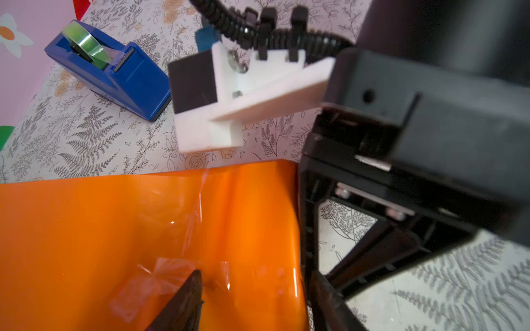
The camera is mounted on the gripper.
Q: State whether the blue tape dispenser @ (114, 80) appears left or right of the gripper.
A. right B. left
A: B. left
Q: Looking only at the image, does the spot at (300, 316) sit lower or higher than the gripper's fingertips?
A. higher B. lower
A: B. lower
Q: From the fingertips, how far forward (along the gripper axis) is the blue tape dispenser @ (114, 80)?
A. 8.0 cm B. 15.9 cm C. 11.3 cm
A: B. 15.9 cm
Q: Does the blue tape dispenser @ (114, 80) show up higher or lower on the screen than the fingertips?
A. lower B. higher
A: B. higher
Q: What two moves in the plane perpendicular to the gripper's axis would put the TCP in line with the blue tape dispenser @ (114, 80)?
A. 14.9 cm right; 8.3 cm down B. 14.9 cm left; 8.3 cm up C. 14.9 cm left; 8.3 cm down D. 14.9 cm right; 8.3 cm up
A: B. 14.9 cm left; 8.3 cm up
